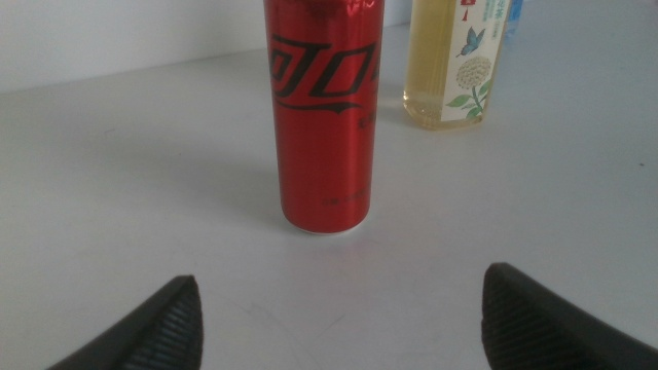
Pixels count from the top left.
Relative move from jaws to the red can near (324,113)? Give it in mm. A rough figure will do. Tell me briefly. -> Travel 6 mm left, 25 mm up and 118 mm forward.
